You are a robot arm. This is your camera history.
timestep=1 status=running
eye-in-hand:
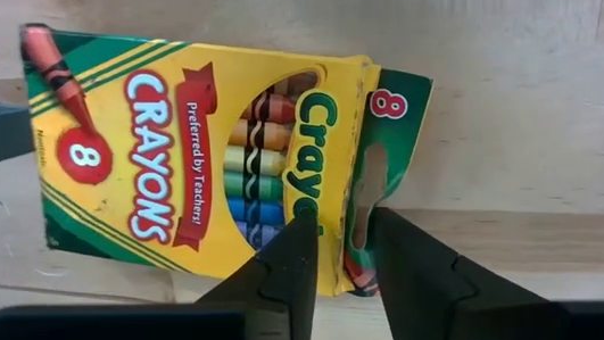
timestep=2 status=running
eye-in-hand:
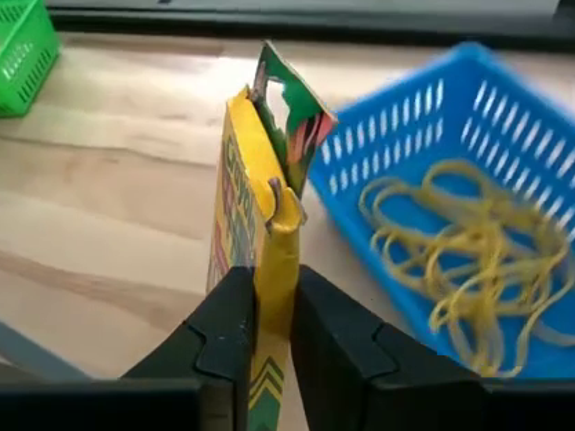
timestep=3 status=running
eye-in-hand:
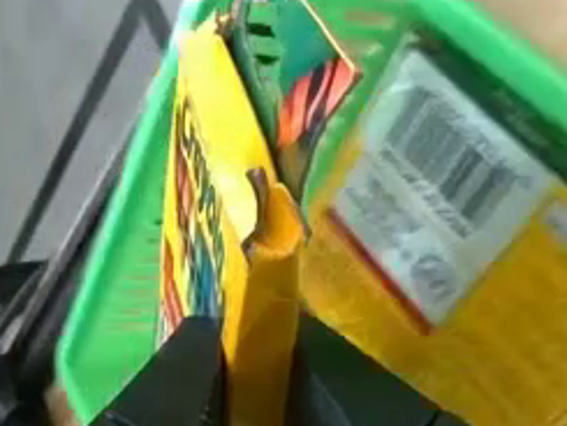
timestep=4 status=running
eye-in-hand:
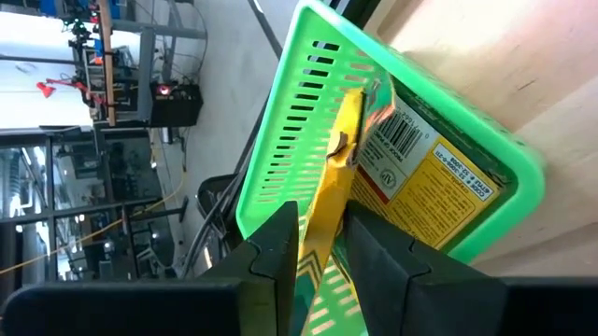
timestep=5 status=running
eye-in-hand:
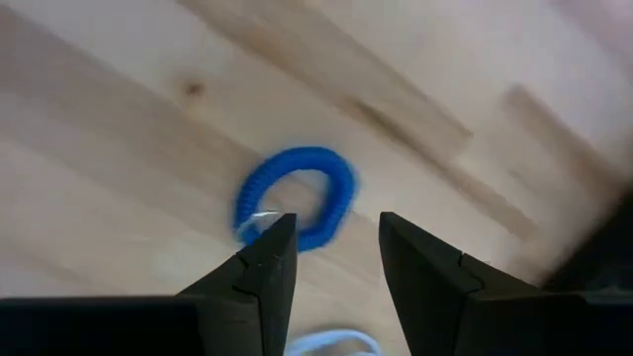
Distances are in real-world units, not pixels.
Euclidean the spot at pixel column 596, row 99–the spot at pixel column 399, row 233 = 12.8 cm
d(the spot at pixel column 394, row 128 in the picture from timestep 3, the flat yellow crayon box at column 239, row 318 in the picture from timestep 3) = 8.2 cm
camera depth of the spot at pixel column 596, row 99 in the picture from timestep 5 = 14.3 cm
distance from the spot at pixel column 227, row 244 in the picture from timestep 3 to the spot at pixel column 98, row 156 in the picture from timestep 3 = 201.0 cm
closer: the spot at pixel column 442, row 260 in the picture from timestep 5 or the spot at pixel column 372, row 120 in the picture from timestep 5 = The spot at pixel column 442, row 260 in the picture from timestep 5
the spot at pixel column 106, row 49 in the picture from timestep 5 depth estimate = 11.2 cm
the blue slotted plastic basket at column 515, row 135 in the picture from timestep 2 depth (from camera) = 23.5 cm
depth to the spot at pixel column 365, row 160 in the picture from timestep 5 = 13.9 cm
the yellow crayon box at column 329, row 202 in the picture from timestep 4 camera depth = 10.6 cm
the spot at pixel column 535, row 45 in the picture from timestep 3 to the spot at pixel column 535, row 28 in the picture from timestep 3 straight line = 0.3 cm
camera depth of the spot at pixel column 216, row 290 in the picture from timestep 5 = 5.9 cm
